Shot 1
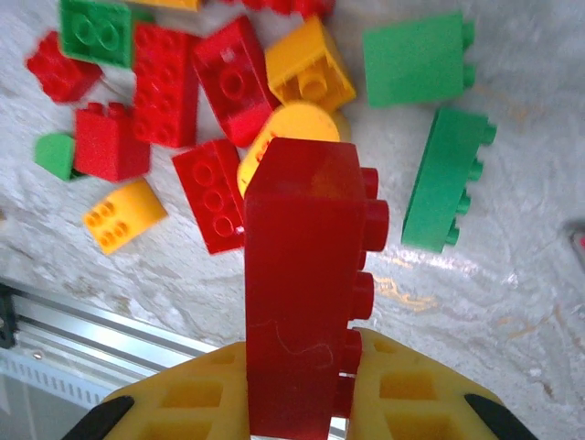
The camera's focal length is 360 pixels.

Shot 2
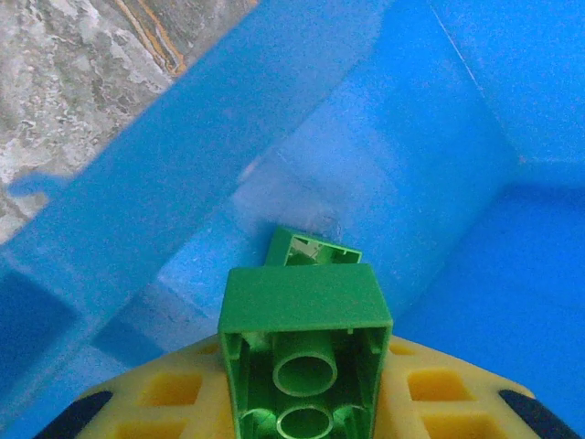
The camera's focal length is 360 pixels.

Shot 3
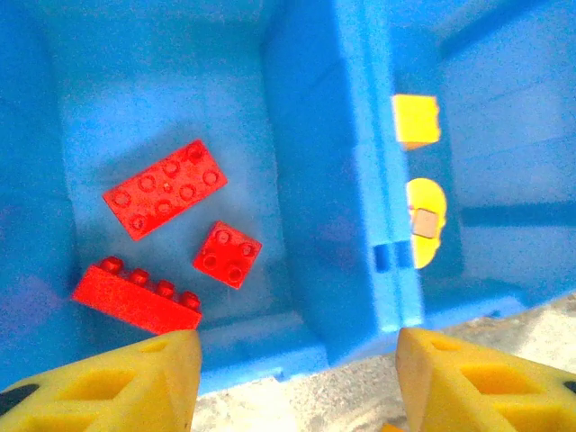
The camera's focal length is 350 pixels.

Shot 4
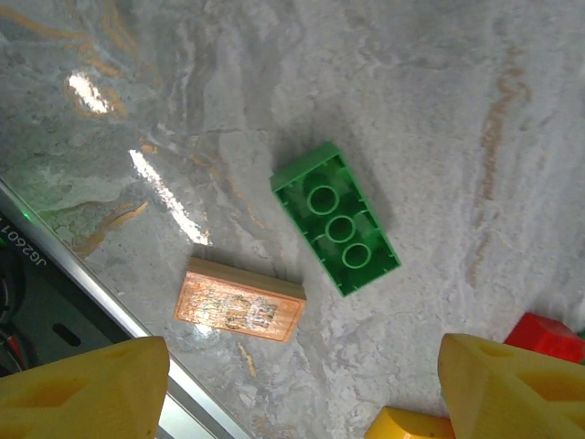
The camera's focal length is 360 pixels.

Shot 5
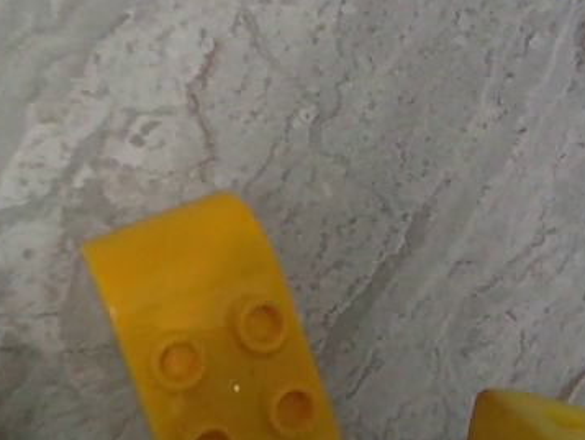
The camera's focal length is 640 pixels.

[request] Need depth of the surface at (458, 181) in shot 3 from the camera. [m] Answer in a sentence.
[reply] The camera sees the surface at (458, 181) in shot 3 at a depth of 0.291 m.
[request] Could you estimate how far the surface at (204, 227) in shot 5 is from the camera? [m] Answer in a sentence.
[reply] The surface at (204, 227) in shot 5 lies at roughly 0.120 m from the camera.
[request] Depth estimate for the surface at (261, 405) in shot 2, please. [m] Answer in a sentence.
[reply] From where the picture was taken, the surface at (261, 405) in shot 2 is about 0.076 m away.
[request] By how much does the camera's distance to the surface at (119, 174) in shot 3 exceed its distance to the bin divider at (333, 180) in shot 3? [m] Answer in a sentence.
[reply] The distance from the camera to the surface at (119, 174) in shot 3 exceeds that to the bin divider at (333, 180) in shot 3 by 0.047 m.
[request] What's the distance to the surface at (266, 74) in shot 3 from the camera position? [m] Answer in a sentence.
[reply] The range from the camera to the surface at (266, 74) in shot 3 is 0.236 m.
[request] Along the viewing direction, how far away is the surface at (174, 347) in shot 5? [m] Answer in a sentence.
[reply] The surface at (174, 347) in shot 5 sits 0.109 m from the camera.
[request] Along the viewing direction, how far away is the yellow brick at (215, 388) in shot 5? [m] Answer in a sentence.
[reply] Seen from the camera, the yellow brick at (215, 388) in shot 5 lies at a depth of 0.111 m.
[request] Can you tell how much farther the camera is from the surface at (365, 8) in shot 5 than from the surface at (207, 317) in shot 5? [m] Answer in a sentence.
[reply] The range offset of the surface at (365, 8) in shot 5 beyond the surface at (207, 317) in shot 5 is 0.036 m.
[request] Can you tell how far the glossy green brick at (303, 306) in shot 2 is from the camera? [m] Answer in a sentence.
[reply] The range from the camera to the glossy green brick at (303, 306) in shot 2 is 0.067 m.
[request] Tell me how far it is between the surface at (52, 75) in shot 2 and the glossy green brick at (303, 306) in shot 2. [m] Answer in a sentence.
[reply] A string stretched from the surface at (52, 75) in shot 2 to the glossy green brick at (303, 306) in shot 2 would measure 0.118 m.
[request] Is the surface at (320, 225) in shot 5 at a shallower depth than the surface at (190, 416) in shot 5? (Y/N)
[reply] N
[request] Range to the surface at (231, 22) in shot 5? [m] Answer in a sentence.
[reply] Looking through the camera, the surface at (231, 22) in shot 5 is about 0.136 m away.
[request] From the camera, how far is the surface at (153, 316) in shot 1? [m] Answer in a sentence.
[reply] Relative to the camera, the surface at (153, 316) in shot 1 sits at a depth of 0.286 m.
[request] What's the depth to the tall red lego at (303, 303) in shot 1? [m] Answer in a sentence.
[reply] The tall red lego at (303, 303) in shot 1 lies at roughly 0.064 m from the camera.
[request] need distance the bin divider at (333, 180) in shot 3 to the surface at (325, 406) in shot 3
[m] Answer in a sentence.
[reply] The segment joining the bin divider at (333, 180) in shot 3 and the surface at (325, 406) in shot 3 has a length of 0.179 m.
